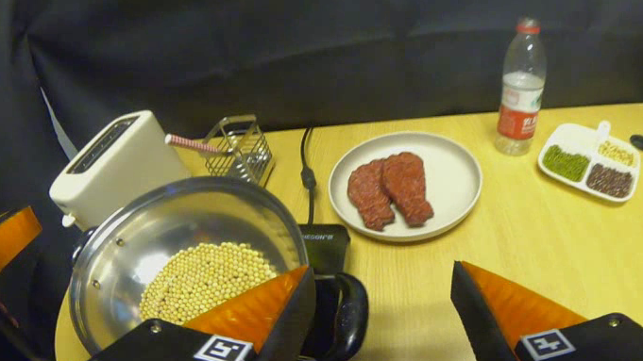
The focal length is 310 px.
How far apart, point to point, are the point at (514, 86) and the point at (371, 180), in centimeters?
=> Roughly 25.3 cm
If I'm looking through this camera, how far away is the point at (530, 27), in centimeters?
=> Roughly 27.6 cm
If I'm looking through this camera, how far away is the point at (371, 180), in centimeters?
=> Roughly 40.7 cm
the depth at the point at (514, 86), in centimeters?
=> Roughly 33.4 cm
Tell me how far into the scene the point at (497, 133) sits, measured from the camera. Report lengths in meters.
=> Roughly 0.414 m
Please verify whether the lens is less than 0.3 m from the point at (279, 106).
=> No
